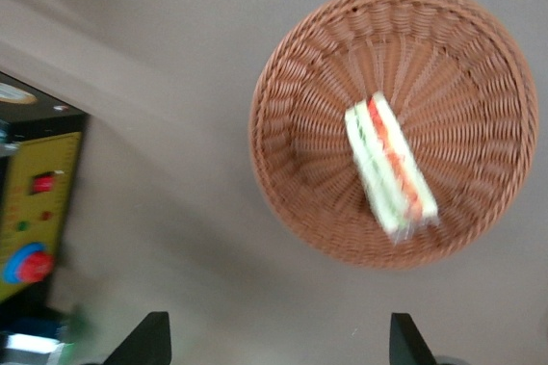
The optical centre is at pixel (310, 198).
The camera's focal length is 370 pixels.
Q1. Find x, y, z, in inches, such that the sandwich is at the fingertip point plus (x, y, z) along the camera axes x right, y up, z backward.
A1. (3.4, 2.8, -7.5)

